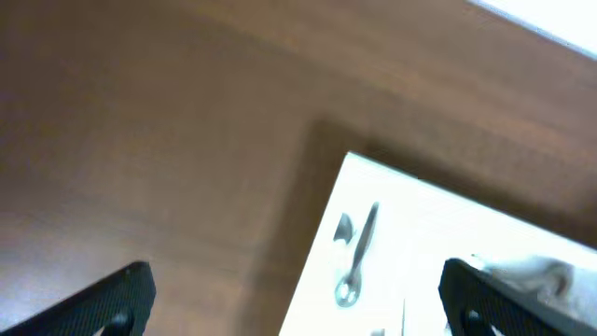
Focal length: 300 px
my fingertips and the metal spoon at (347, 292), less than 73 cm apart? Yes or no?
Yes
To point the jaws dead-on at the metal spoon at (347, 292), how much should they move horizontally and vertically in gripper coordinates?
5.8 cm to the right, then 22.2 cm down
